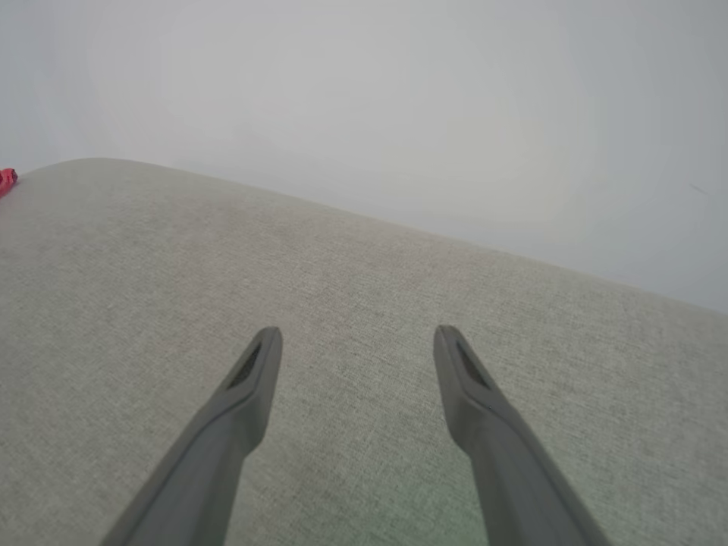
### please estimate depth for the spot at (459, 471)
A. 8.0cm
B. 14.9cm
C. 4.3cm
B.

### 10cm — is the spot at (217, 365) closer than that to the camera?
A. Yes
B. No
B.

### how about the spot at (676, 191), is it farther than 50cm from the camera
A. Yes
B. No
B.

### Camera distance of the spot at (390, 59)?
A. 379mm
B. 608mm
A.

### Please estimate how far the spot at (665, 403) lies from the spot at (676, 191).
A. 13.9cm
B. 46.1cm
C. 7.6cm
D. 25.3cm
D.

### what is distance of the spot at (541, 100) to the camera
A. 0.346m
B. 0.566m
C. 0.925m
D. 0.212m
A.

